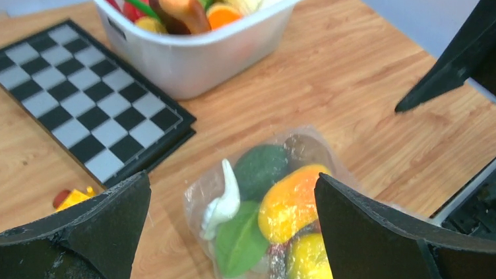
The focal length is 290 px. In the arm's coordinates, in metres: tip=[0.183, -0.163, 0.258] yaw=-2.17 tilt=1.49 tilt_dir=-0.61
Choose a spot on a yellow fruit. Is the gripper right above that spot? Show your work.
Yellow fruit: at (309, 268)
Where the gripper would land: (210, 271)
Offset right in the image ≈ 0.106 m
Offset up in the image ≈ -0.004 m
Image right, in the arm's axes = (cos(yaw), sin(yaw)) = (cos(-2.17), sin(-2.17)) = (-0.564, -0.826)
Image up, in the arm's axes = (-sin(yaw), cos(yaw)) = (0.826, -0.564)
Move = offset right · image right + offset up · image up = 0.106 · (-0.564, -0.826) + (-0.004) · (0.826, -0.564) = (-0.063, -0.085) m
New position = tip + move = (0.183, -0.163) + (-0.063, -0.085) = (0.120, -0.248) m
Distance to move = √((-0.063)² + (-0.085)²) = 0.106 m
Lined up (within 0.02 m)? 0.106 ≥ 0.02, so no
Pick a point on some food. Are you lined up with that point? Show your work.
Food: at (287, 209)
Where the gripper would land: (210, 271)
Offset right in the image ≈ 0.079 m
Offset up in the image ≈ 0.053 m
Image right, in the arm's axes = (cos(yaw), sin(yaw)) = (cos(-2.17), sin(-2.17)) = (-0.564, -0.826)
Image up, in the arm's axes = (-sin(yaw), cos(yaw)) = (0.826, -0.564)
Move = offset right · image right + offset up · image up = 0.079 · (-0.564, -0.826) + 0.053 · (0.826, -0.564) = (-0.001, -0.095) m
New position = tip + move = (0.183, -0.163) + (-0.001, -0.095) = (0.182, -0.258) m
Distance to move = √((-0.001)² + (-0.095)²) = 0.095 m
Lined up (within 0.02 m)? 0.095 ≥ 0.02, so no
